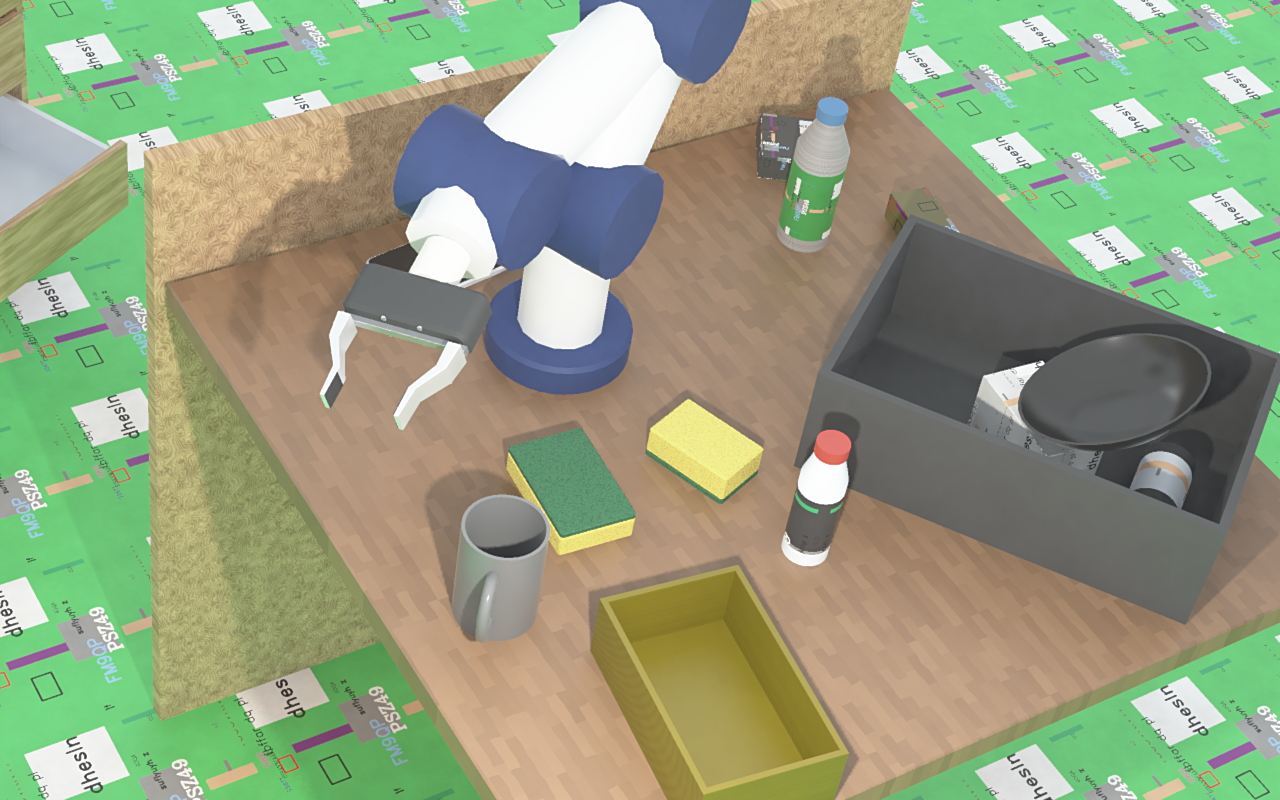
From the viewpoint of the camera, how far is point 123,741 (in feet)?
8.712

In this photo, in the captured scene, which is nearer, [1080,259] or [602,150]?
[602,150]

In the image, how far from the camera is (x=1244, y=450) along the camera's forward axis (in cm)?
208.2

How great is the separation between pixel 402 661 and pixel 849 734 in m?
0.378

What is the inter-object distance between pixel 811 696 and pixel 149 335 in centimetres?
80.1

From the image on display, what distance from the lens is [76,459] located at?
295.5 centimetres

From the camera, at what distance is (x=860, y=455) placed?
6.907 feet

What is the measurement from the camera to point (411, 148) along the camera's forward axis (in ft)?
6.499

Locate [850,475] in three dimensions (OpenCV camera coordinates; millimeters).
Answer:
(193, 69, 2126)

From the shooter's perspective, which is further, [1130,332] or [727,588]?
[1130,332]

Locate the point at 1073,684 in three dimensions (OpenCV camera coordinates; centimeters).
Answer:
(37.5, 24.6, 200.3)

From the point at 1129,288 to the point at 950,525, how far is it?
4.836 ft

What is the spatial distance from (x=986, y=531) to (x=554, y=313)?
0.442 m

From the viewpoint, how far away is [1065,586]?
6.840 ft

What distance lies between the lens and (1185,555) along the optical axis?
6.631 ft

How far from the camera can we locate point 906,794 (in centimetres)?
275.2
